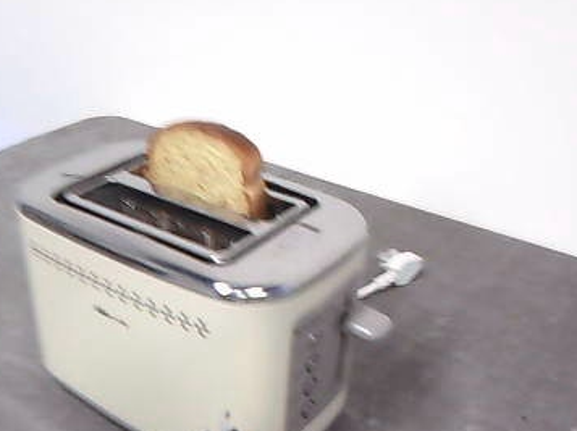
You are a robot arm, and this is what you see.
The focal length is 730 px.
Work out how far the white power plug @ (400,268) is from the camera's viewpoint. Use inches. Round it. I'd say 29in.
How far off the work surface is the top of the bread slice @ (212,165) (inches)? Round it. It reaches 9in.
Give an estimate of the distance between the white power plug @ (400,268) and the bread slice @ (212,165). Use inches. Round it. About 12in.
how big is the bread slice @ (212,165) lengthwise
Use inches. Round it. I'd guess 3in.
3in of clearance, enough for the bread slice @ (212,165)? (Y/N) Y
